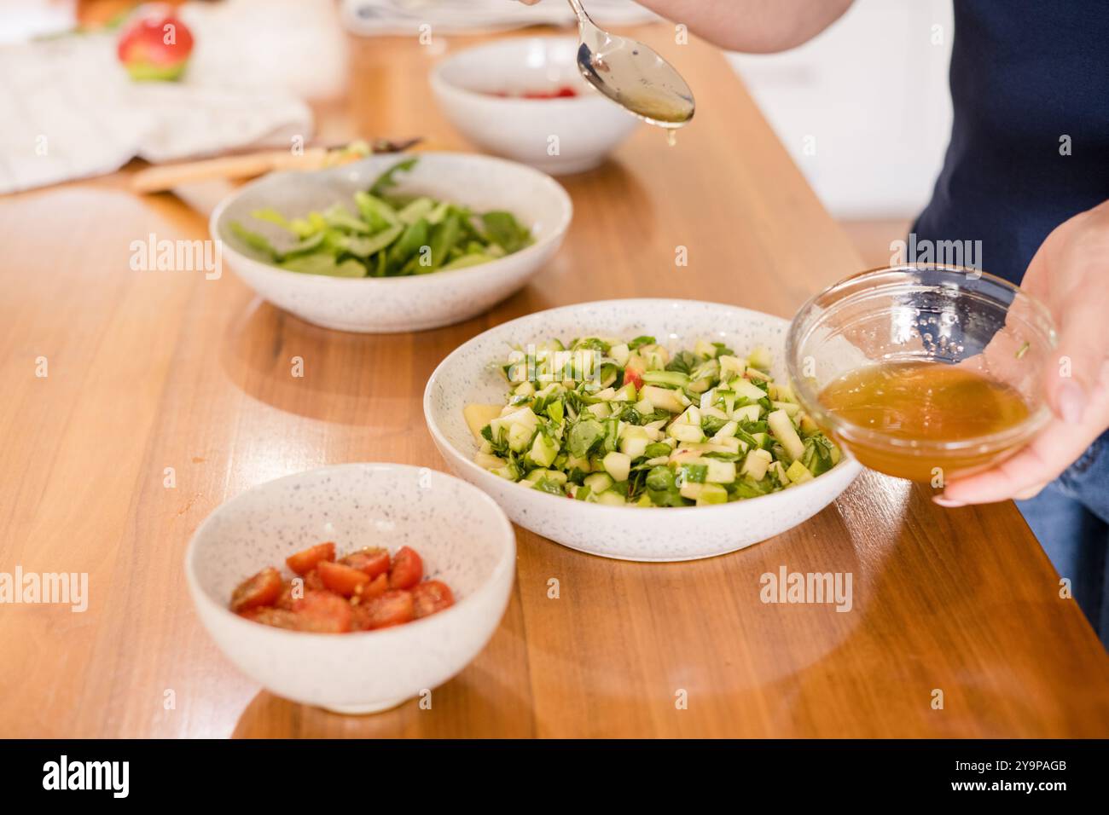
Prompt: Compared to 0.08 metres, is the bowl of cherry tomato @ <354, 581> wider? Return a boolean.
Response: true

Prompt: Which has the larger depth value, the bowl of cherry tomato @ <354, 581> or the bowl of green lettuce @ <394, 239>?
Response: the bowl of green lettuce

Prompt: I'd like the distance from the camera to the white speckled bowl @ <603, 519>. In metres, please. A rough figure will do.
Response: 0.82 metres

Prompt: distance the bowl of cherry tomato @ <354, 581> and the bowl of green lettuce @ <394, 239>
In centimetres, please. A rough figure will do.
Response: 37 centimetres

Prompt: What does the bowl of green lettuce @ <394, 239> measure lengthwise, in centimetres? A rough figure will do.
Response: 23 centimetres

